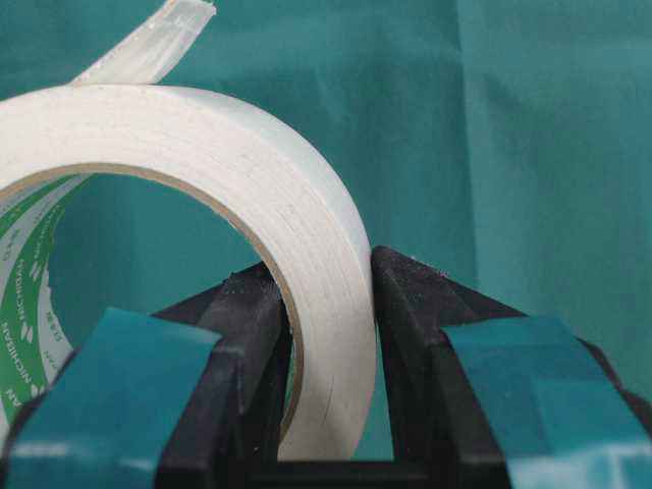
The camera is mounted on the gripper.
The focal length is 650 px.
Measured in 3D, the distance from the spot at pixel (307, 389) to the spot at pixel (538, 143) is 23.4 centimeters.
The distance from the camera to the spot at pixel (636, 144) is 31.8 centimeters.
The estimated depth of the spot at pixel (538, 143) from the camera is 31.9 centimeters.
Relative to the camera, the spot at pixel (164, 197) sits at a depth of 32.2 centimeters.
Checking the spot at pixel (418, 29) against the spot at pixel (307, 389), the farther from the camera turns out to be the spot at pixel (418, 29).
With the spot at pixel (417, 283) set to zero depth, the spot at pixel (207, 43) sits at 20.5 centimeters.
